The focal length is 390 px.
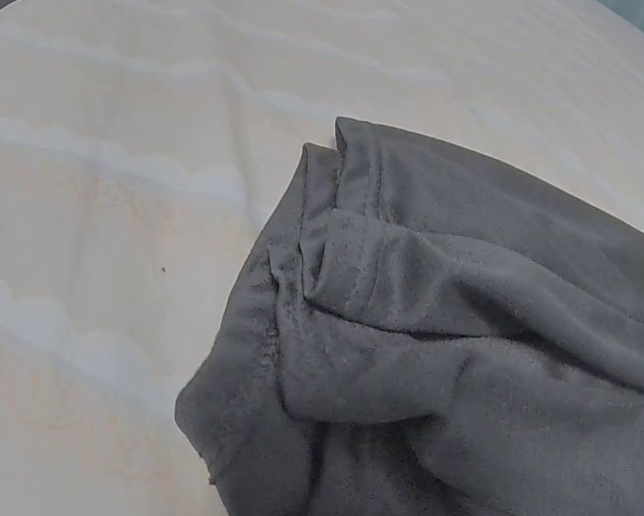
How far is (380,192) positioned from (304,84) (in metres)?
0.087

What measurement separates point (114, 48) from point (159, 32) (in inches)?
1.22

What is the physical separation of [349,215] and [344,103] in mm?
84

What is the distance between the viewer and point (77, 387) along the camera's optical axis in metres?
0.092

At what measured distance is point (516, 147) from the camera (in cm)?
22.0

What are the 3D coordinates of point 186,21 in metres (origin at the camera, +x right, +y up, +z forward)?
(-0.077, 0.154, 0.231)

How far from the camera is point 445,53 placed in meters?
0.275

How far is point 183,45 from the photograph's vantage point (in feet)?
0.693

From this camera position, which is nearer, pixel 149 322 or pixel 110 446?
pixel 110 446

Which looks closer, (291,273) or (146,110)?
(291,273)

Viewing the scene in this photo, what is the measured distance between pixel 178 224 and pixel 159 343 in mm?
46

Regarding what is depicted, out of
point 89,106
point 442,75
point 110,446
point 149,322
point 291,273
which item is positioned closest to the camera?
point 110,446

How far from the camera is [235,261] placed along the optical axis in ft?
0.421

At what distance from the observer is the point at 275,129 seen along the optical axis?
0.177 metres

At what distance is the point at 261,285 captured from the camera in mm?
126

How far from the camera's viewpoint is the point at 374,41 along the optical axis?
0.260 metres

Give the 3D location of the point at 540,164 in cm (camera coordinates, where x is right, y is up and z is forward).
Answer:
(12.2, 5.7, 21.8)

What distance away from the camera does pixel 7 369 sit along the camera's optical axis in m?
0.089

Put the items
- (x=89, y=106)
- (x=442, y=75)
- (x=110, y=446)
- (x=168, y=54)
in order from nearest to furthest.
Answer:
(x=110, y=446)
(x=89, y=106)
(x=168, y=54)
(x=442, y=75)

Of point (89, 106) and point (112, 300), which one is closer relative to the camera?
point (112, 300)

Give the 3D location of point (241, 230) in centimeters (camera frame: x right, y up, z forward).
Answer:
(-2.7, 1.0, 13.7)

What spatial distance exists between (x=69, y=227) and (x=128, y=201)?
24 millimetres

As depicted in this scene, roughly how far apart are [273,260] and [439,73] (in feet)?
0.626
